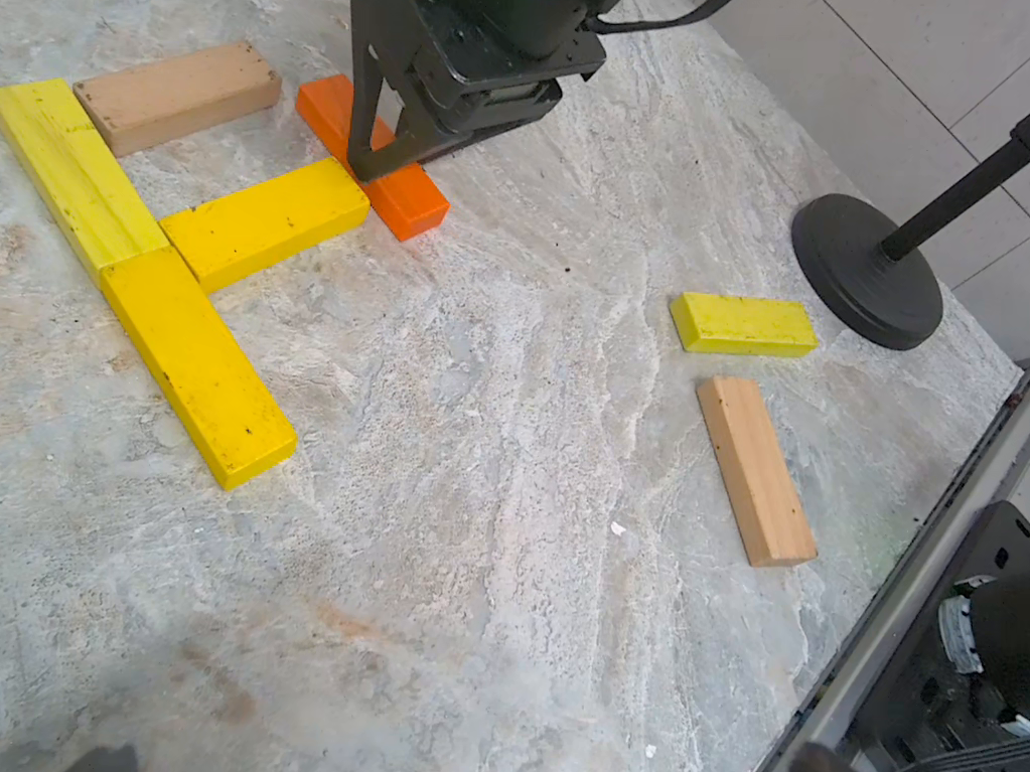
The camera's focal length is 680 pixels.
The real-world width of the yellow building block at (254,226) is close to 33 millimetres.
Along its longest axis, the yellow building block at (254,226) measures 85 millimetres.
Between the yellow bar at (723,323) and the yellow building block at (254,226), the lens is nearest to the yellow building block.
